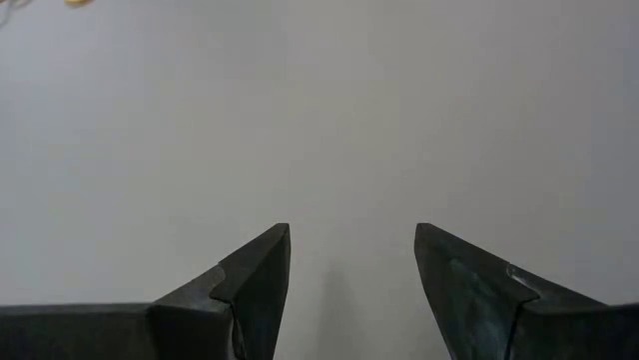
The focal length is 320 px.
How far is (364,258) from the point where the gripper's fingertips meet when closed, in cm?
4.8

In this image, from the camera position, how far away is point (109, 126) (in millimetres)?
203

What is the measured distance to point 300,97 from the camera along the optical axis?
200 millimetres

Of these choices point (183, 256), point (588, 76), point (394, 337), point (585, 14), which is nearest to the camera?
point (394, 337)

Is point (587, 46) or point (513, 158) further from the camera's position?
point (587, 46)

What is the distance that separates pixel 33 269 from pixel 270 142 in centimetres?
13.9

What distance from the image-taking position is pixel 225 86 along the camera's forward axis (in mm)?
209

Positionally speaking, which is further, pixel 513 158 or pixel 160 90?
pixel 160 90

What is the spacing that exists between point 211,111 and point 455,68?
0.507 ft

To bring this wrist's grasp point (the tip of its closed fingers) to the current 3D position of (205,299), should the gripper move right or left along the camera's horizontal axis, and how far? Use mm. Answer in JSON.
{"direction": "left", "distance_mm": 32}

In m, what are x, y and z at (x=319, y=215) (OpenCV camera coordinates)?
(-0.002, 0.016, 0.165)

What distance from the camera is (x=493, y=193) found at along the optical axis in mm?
162

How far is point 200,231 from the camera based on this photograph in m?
0.17

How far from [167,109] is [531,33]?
240 millimetres

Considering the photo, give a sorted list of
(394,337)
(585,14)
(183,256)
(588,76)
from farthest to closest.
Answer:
(585,14) → (588,76) → (183,256) → (394,337)

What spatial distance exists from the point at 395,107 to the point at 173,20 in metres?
0.18

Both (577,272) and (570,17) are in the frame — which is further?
(570,17)

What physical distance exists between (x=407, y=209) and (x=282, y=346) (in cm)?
8.7

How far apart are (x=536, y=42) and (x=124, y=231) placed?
270 mm

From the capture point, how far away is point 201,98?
0.21m

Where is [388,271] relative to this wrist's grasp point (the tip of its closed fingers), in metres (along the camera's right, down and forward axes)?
(0.021, 0.022, 0.041)

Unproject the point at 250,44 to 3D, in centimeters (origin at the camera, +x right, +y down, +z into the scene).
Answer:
(-5.0, -9.7, 22.5)

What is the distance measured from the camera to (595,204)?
0.510 ft

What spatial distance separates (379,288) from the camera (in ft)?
0.48

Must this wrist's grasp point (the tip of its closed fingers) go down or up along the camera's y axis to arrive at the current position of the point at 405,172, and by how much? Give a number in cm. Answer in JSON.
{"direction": "up", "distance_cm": 2.5}

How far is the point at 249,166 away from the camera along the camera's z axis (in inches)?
7.15

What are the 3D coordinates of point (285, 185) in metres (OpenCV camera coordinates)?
(-0.020, 0.001, 0.175)
